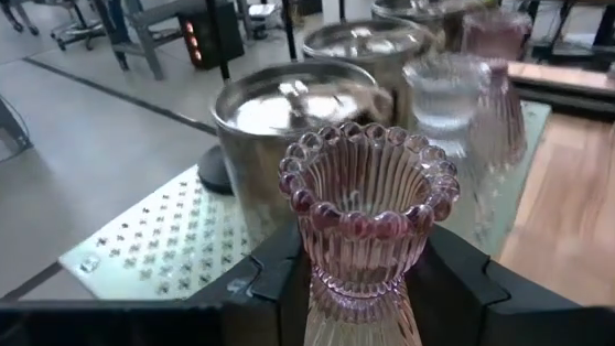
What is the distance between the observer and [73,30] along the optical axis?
3996mm

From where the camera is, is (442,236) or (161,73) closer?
(442,236)

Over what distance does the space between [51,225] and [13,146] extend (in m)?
1.090

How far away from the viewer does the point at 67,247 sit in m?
1.611

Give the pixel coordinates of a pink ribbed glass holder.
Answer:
(367, 211)

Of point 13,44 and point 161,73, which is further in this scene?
point 13,44

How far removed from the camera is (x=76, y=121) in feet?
8.693

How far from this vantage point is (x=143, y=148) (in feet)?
7.370

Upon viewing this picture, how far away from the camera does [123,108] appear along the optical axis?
2746mm

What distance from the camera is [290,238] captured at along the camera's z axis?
0.281ft

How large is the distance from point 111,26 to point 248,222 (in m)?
3.758

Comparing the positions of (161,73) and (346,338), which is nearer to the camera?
(346,338)

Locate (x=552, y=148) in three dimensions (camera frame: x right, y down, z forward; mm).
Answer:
(351, -36, 491)

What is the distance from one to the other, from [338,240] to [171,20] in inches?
149.44

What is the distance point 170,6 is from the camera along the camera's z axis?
2.972 m

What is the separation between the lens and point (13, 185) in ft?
6.748

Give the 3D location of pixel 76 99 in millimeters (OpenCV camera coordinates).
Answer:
(-1876, -596, 2971)

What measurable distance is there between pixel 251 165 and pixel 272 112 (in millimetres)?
28
